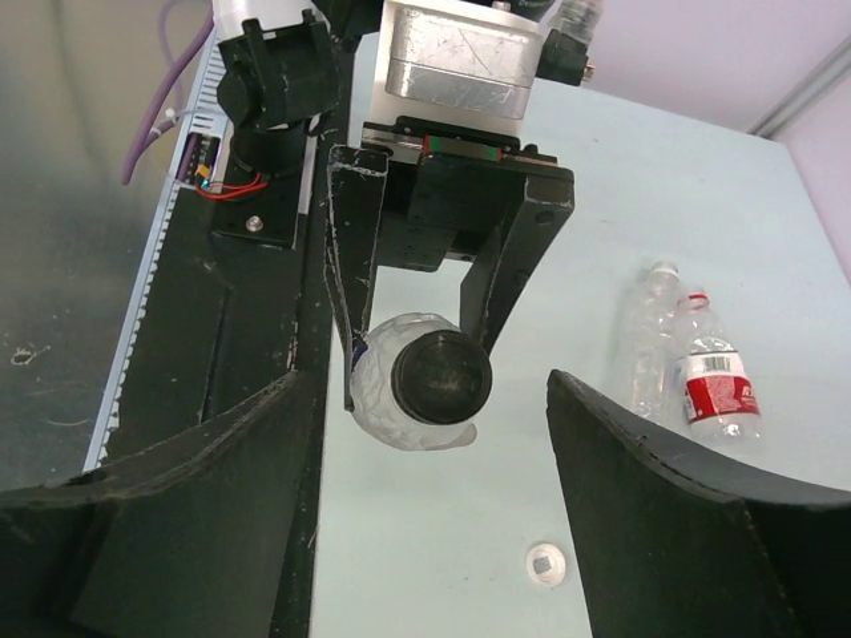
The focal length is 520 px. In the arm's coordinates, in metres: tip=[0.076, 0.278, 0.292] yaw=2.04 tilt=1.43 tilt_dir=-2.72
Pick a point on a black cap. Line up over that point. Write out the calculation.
Black cap: at (442, 371)
Where the gripper would land: (417, 394)
Gap right in the image ≈ 0.006 m
Gap up in the image ≈ 0.006 m
Image right, in the arm's axes = (cos(yaw), sin(yaw)) = (cos(2.04), sin(2.04)) = (-0.452, 0.892)
Image up, in the arm's axes = (-sin(yaw), cos(yaw)) = (-0.892, -0.452)
Move = gap right · image right + gap up · image up = 0.006 · (-0.452, 0.892) + 0.006 · (-0.892, -0.452) = (-0.008, 0.003) m
Target = tip + move = (0.076, 0.278) + (-0.008, 0.003) = (0.068, 0.281) m
Length of the move = √((-0.008)² + 0.003²) = 0.009 m
Already lined up (within 0.02 m)? 0.009 < 0.02, so yes
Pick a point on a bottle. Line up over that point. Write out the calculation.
Bottle: at (722, 411)
Where the gripper would land: (417, 394)
Gap right in the image ≈ 0.357 m
Gap up in the image ≈ 0.112 m, ignoring height (the point only appears below the landing spot because of the viewpoint)
Image right, in the arm's axes = (cos(yaw), sin(yaw)) = (cos(2.04), sin(2.04)) = (-0.452, 0.892)
Image up, in the arm's axes = (-sin(yaw), cos(yaw)) = (-0.892, -0.452)
Move = gap right · image right + gap up · image up = 0.357 · (-0.452, 0.892) + 0.112 · (-0.892, -0.452) = (-0.261, 0.268) m
Target = tip + move = (0.076, 0.278) + (-0.261, 0.268) = (-0.185, 0.546) m
Length of the move = √((-0.261)² + 0.268²) = 0.374 m
Already lined up (within 0.02 m)? 0.374 ≥ 0.02, so no
